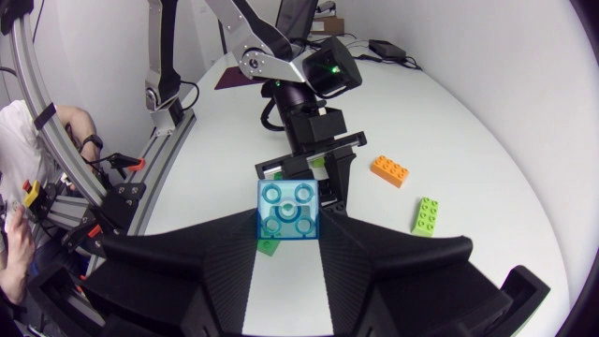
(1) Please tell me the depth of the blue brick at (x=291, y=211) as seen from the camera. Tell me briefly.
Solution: It's about 4.1 inches away.
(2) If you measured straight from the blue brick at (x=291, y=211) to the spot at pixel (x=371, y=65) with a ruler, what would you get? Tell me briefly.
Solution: 35.2 inches or so.
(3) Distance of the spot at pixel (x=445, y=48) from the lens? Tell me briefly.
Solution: I'd say 23.0 inches.
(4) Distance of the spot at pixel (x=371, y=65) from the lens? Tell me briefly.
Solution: Close to 32.0 inches.
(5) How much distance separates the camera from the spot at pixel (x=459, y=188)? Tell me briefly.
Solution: The camera is 12.3 inches from the spot at pixel (x=459, y=188).
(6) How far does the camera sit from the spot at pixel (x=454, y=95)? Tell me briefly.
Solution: Depth: 23.9 inches.
